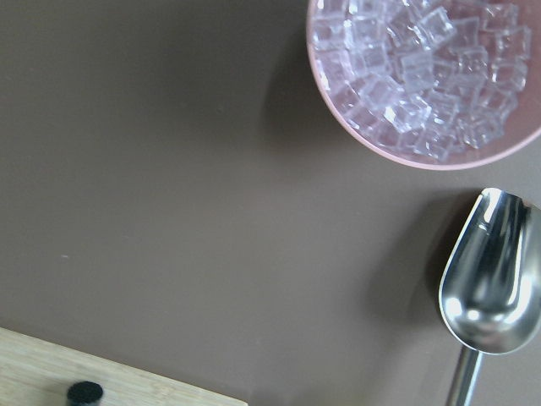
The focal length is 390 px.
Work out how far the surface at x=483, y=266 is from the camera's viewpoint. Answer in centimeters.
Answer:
36.8 cm
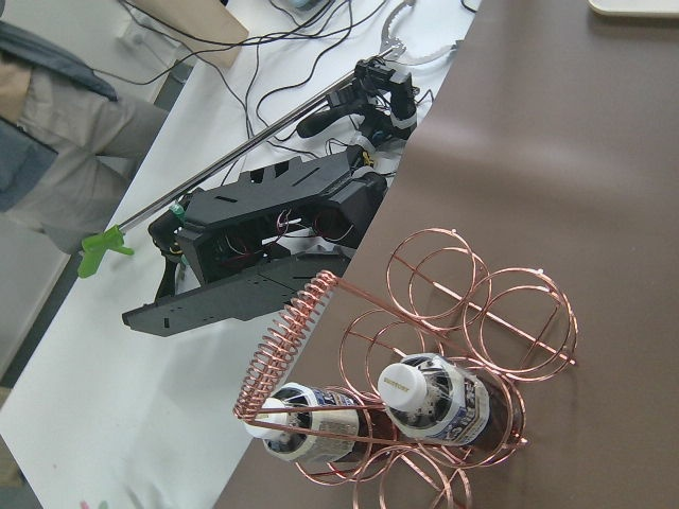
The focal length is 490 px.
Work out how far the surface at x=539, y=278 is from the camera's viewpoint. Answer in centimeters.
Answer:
51.4 cm
